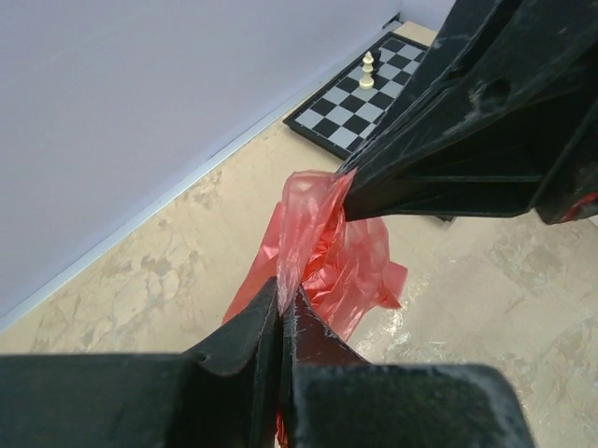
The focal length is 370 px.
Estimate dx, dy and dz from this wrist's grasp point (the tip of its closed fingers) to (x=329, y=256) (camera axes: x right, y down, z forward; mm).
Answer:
(18, -12, 1)

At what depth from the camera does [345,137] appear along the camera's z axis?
591mm

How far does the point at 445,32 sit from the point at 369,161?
47 mm

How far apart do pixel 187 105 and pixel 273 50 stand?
6.98 inches

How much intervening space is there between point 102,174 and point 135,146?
0.198 ft

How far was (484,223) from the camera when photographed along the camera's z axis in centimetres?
51.7

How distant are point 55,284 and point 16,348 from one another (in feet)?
0.301

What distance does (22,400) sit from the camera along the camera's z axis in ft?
0.101

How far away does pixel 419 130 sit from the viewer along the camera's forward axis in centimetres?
11.8

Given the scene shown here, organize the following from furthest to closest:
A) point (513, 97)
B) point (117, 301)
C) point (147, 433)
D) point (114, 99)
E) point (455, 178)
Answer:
1. point (117, 301)
2. point (114, 99)
3. point (455, 178)
4. point (513, 97)
5. point (147, 433)

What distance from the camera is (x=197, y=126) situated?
579 millimetres

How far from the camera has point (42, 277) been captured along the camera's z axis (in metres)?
0.520

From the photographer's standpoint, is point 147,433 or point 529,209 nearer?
point 147,433

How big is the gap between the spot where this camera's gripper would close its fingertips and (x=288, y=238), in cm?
2.5

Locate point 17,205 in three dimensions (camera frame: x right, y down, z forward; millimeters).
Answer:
(-356, -26, 446)

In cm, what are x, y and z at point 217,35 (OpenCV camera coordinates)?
(-12.4, -27.0, 51.1)

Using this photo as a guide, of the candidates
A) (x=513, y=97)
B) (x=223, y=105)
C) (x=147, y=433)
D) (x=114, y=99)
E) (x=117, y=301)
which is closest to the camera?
(x=147, y=433)

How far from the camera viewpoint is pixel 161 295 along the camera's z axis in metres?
0.496

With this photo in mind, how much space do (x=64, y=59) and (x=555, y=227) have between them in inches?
25.64

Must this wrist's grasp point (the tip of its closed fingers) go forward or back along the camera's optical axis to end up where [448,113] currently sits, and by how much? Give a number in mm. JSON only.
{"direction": "back", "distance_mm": 39}

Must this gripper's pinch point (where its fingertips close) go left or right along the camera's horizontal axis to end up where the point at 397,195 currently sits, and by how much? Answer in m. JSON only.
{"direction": "right", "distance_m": 0.045}

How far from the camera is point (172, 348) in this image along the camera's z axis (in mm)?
459

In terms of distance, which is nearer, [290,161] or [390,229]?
[390,229]

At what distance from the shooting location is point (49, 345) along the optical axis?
1.547 ft

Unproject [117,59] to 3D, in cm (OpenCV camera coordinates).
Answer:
(-22.5, -20.1, 43.2)

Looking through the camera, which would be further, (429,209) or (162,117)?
(162,117)

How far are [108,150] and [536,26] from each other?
0.523 metres
